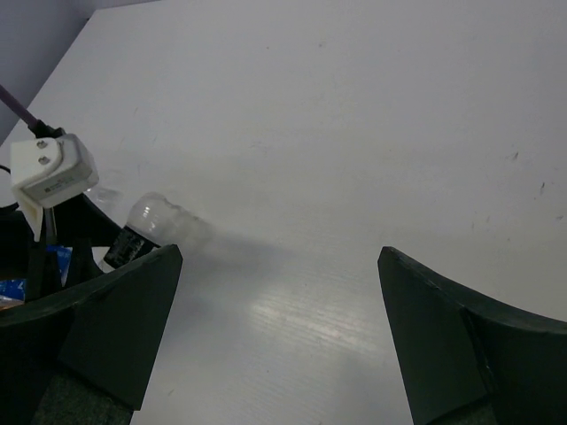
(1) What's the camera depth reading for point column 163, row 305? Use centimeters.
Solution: 13 cm.
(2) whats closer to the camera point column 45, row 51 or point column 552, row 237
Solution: Point column 552, row 237.
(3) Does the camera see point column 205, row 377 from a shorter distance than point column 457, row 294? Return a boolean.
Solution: False
